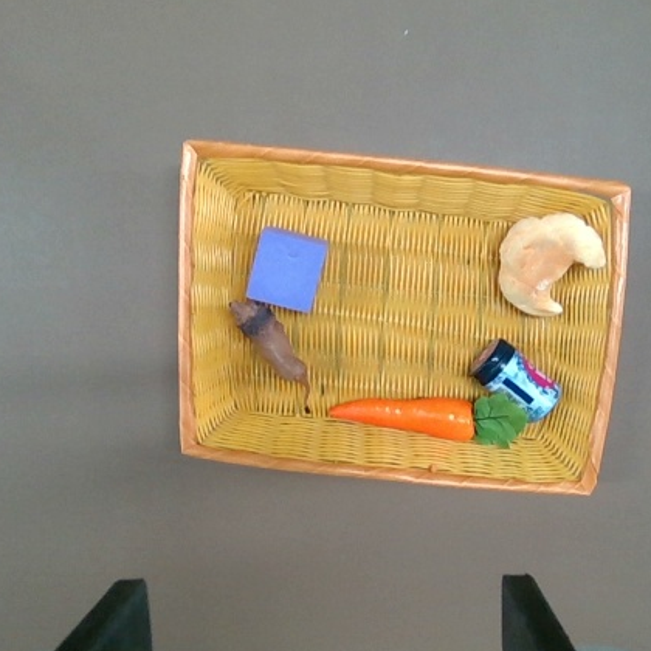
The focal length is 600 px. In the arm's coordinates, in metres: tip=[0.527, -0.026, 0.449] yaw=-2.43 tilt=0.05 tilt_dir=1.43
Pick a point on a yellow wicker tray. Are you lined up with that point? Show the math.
Yellow wicker tray: at (411, 306)
Going straight down, the gripper lands at: (370, 360)
Gap right in the picture ≈ 0.041 m
Gap up in the picture ≈ 0.053 m
Picture right, in the arm's axes = (cos(yaw), sin(yaw)) = (cos(-2.43), sin(-2.43)) = (-0.757, -0.653)
Picture up, in the arm's axes = (-sin(yaw), cos(yaw)) = (0.653, -0.757)
Move = gap right × picture right + gap up × picture up = 0.041 × (-0.757, -0.653) + 0.053 × (0.653, -0.757) = (0.004, -0.067) m
Goal = tip + move = (0.527, -0.026) + (0.004, -0.067) = (0.531, -0.093) m
Length of the move = √(0.004² + (-0.067)²) = 0.067 m
Lined up (within 0.02 m)? 0.067 ≥ 0.02, so no
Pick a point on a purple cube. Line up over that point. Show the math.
Purple cube: at (287, 272)
Going straight down, the gripper lands at: (370, 360)
Gap right in the picture ≈ -0.070 m
Gap up in the picture ≈ 0.087 m
Picture right, in the arm's axes = (cos(yaw), sin(yaw)) = (cos(-2.43), sin(-2.43)) = (-0.757, -0.653)
Picture up, in the arm's axes = (-sin(yaw), cos(yaw)) = (0.653, -0.757)
Move = gap right × picture right + gap up × picture up = -0.070 × (-0.757, -0.653) + 0.087 × (0.653, -0.757) = (0.110, -0.020) m
Goal = tip + move = (0.527, -0.026) + (0.110, -0.020) = (0.637, -0.046) m
Length of the move = √(0.110² + (-0.020)²) = 0.112 m
Lined up to begin with (within 0.02 m)? 0.112 ≥ 0.02, so no
